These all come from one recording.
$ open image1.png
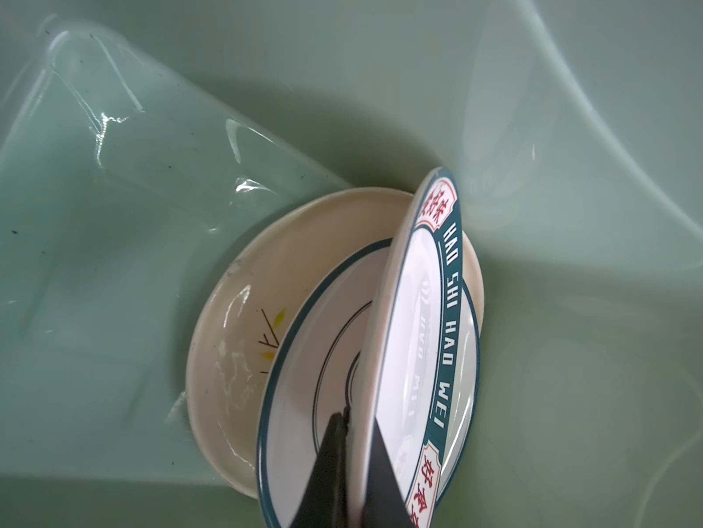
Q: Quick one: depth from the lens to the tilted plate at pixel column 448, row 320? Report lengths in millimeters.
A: 185
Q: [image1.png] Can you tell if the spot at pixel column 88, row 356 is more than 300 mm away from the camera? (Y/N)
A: N
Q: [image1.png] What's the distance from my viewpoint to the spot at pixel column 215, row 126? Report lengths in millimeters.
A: 160
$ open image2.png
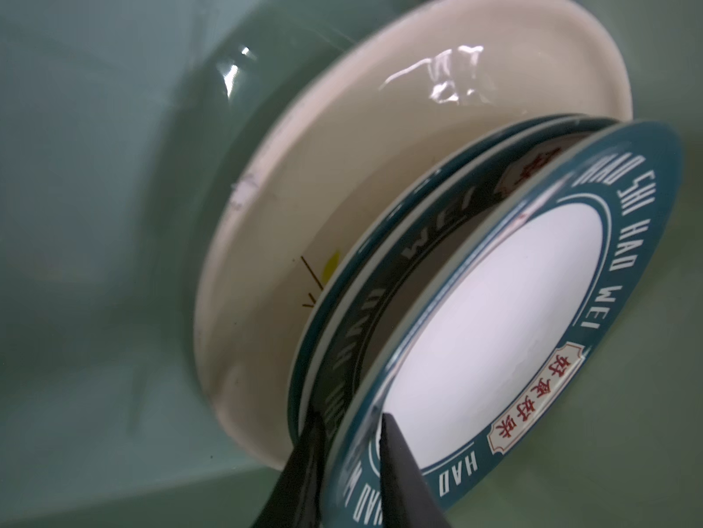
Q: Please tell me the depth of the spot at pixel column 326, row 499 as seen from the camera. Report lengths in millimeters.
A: 77
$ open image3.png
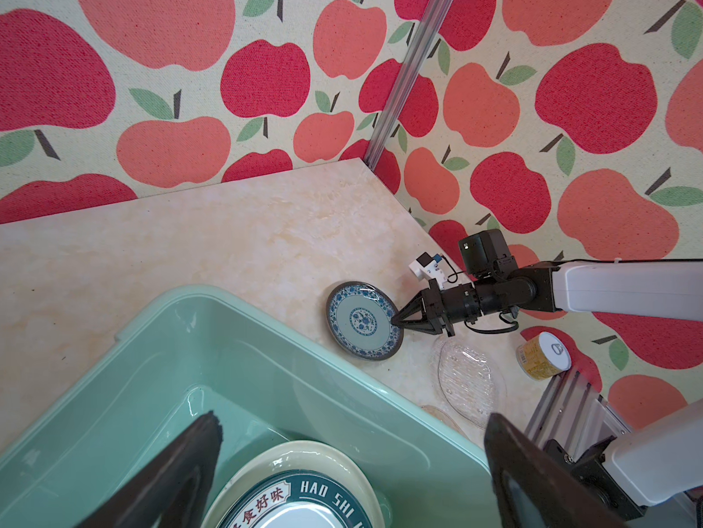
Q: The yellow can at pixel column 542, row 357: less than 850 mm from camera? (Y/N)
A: Y
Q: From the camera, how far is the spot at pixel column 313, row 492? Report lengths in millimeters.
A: 327
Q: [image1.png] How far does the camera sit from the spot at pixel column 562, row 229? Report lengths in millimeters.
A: 150
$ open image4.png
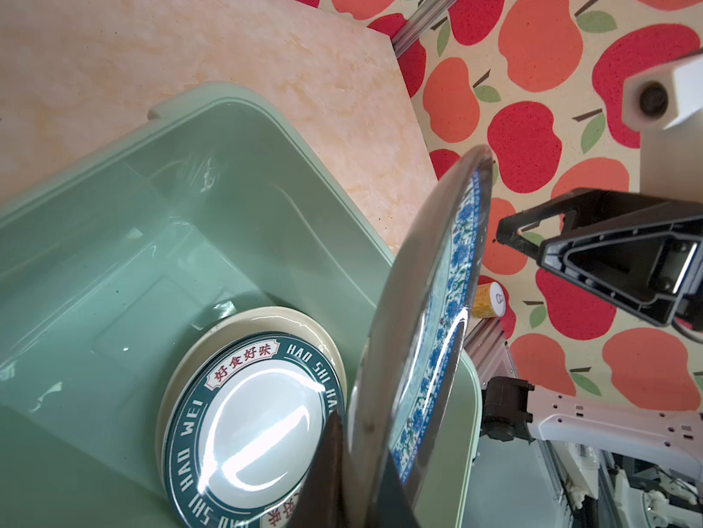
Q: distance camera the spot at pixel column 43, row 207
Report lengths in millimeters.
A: 134
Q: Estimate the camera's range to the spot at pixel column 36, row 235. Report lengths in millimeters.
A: 148
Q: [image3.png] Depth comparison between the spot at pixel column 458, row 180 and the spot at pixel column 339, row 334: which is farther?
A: spot at pixel column 458, row 180
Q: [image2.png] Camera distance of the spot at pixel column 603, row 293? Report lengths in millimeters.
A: 153
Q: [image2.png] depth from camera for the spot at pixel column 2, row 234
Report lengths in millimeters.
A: 75
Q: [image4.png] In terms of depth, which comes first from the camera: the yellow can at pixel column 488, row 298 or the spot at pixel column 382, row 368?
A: spot at pixel column 382, row 368
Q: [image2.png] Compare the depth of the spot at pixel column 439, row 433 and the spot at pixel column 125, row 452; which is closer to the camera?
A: spot at pixel column 125, row 452
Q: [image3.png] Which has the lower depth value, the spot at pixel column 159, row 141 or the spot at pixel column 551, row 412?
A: spot at pixel column 159, row 141
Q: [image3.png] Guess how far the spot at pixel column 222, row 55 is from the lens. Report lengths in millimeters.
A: 469
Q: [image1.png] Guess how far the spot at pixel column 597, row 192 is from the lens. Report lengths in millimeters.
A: 116
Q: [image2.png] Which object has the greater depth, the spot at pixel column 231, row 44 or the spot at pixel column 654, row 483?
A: spot at pixel column 654, row 483
